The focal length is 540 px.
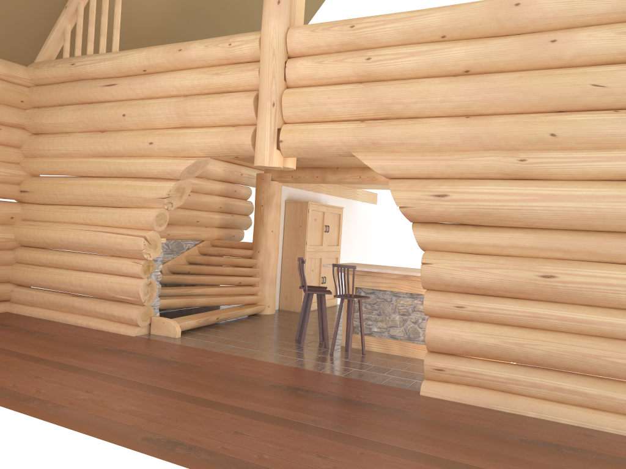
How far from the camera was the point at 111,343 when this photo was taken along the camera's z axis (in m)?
7.70

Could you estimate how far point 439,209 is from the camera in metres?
6.12

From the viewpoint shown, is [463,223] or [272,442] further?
[463,223]

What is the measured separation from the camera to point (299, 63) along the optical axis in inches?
281

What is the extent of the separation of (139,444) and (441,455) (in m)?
2.43

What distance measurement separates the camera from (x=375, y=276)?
828cm

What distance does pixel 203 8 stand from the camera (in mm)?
11430

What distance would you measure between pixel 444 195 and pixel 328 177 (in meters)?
4.66

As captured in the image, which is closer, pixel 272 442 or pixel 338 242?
pixel 272 442

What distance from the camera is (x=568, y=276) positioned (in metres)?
5.50

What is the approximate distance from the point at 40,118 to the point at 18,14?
1687 mm

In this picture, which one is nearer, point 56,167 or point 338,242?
point 56,167

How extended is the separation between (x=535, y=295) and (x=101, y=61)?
7421mm

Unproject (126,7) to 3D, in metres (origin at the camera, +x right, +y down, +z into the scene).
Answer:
(-3.50, -4.27, 10.20)

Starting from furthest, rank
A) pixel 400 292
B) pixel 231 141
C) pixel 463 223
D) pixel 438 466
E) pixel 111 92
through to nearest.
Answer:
pixel 111 92, pixel 400 292, pixel 231 141, pixel 463 223, pixel 438 466

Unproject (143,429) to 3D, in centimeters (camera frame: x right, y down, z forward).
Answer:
(-144, 166, 461)

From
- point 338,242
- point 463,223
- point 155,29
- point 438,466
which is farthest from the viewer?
point 338,242

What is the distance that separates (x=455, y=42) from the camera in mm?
6239

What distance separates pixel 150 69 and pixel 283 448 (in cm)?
636

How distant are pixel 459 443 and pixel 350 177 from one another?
6.35m

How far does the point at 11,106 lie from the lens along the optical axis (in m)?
9.52

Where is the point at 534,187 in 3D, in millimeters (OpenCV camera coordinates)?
(2329, -492, 5699)

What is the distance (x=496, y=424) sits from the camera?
5.29 m
